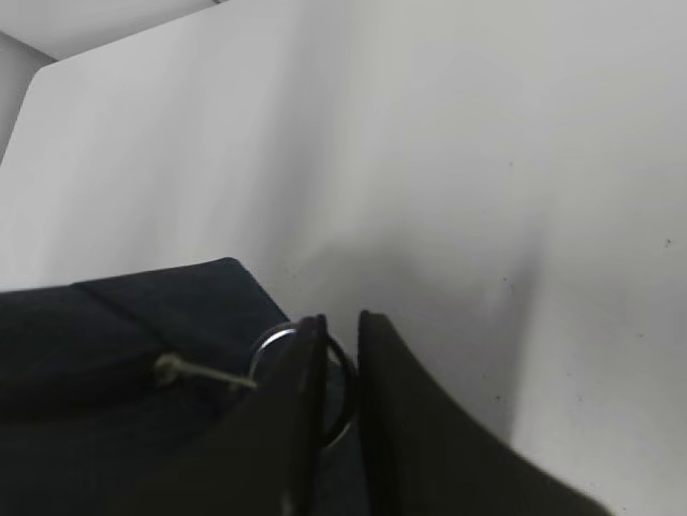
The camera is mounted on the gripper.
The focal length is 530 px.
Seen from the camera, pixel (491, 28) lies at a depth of 10 in.
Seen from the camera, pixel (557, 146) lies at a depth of 8 in.
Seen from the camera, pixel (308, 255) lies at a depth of 11 in.
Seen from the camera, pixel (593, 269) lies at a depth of 7 in.
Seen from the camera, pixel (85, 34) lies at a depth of 22 in.
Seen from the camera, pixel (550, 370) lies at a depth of 7 in.
